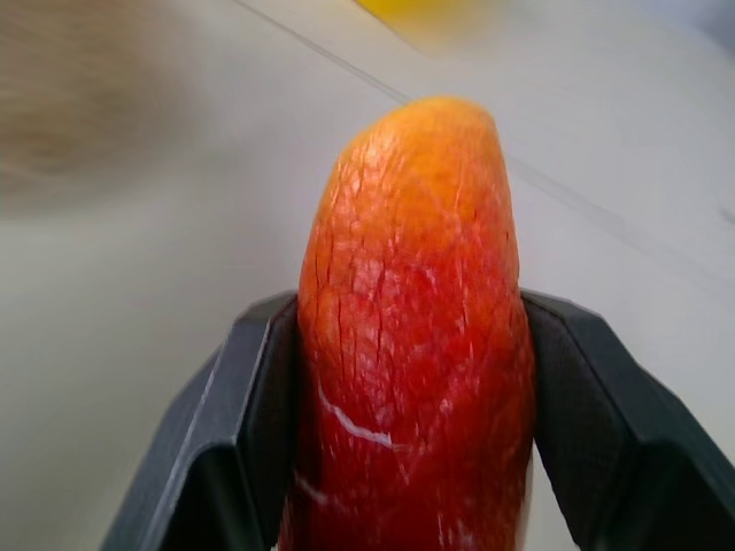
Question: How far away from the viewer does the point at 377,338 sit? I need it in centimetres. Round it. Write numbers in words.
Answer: seven centimetres

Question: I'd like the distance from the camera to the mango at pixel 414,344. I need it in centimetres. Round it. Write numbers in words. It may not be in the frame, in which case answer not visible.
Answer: seven centimetres

